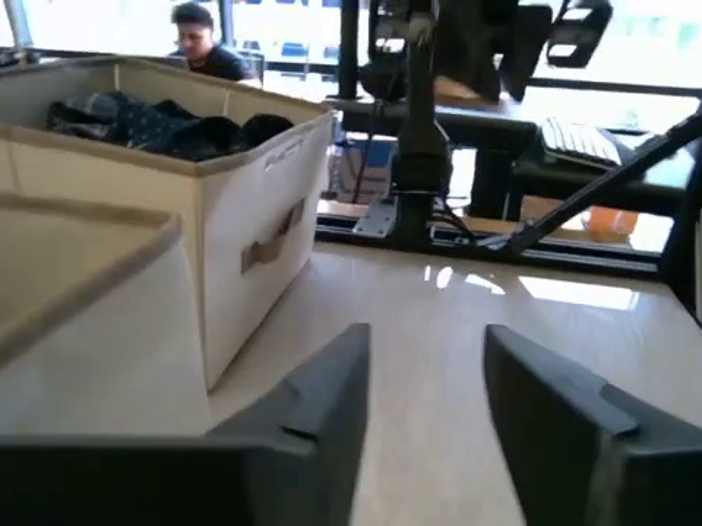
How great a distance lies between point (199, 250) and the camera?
353mm

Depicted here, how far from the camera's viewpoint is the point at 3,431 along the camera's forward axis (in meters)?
0.15

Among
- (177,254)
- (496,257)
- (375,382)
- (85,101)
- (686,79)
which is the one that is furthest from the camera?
(686,79)

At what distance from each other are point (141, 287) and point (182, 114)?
364mm

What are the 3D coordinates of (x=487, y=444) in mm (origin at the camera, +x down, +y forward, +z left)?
(149, 380, -112)

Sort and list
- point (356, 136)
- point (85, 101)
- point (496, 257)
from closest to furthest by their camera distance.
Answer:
1. point (85, 101)
2. point (496, 257)
3. point (356, 136)

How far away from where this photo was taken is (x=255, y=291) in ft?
1.55

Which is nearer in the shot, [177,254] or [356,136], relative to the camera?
[177,254]

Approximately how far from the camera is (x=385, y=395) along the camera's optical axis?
43.0cm

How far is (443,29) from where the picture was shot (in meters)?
0.36

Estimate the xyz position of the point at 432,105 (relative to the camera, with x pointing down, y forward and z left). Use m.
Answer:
(-0.212, 0.634, -0.110)

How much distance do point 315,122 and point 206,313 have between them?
24.2 centimetres

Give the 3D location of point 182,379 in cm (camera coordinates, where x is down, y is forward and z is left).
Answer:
(6.2, 25.7, 9.0)

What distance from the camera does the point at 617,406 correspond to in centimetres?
6.4

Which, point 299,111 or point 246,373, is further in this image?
point 299,111

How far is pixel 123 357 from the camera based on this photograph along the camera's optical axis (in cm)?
20.1

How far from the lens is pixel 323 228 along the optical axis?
744mm

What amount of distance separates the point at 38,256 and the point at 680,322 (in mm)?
653

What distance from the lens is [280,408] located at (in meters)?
0.07

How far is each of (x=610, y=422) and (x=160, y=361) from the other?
0.703ft

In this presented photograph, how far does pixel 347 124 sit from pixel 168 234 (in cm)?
88.9

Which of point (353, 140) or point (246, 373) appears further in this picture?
point (353, 140)

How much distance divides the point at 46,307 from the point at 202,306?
218 millimetres
